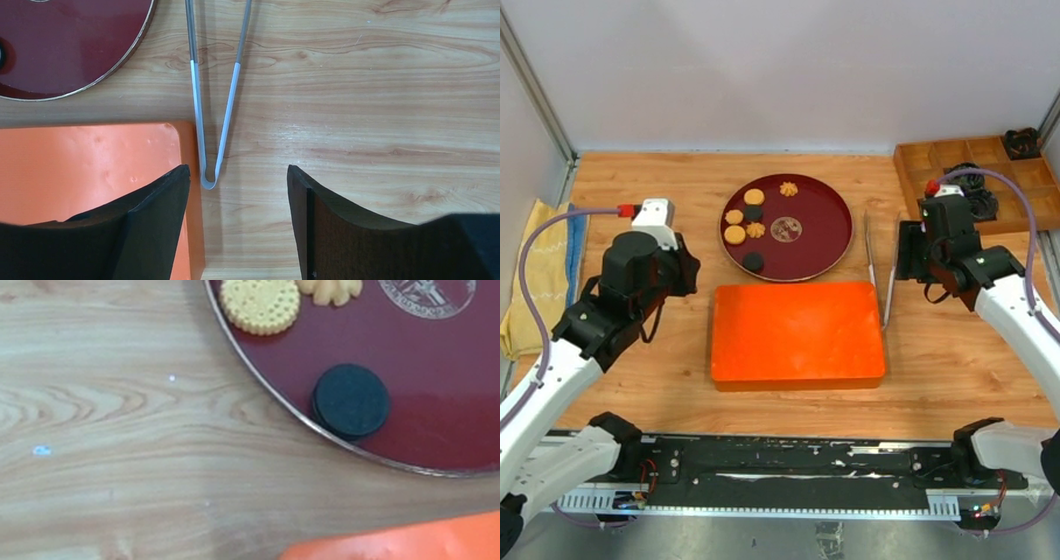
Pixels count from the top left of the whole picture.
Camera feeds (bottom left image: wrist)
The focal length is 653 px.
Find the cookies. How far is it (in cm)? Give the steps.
Pixel: (261, 295)
Edge pixels: (220, 298), (300, 298)
Apparent size = 300 - 220 = 80 px
True size ≈ 4.8 cm
Depth = focal length × true size / apparent size = 653 × 4.8 / 80 = 39.2 cm
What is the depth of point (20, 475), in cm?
34.8
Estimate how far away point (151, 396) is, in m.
0.375
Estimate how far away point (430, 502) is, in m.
0.398
